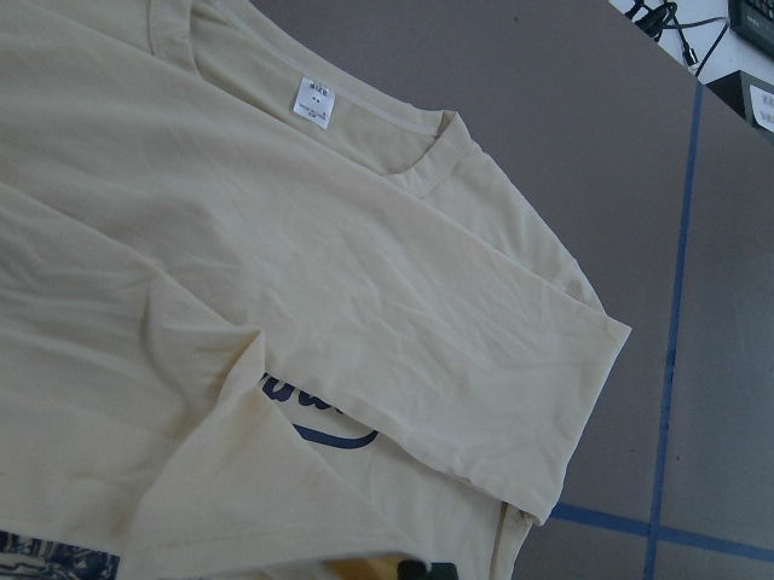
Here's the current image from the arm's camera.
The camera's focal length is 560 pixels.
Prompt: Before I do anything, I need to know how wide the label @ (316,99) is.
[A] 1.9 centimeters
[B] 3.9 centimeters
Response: [A] 1.9 centimeters

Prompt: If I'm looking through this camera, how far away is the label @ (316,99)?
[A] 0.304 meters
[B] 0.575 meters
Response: [A] 0.304 meters

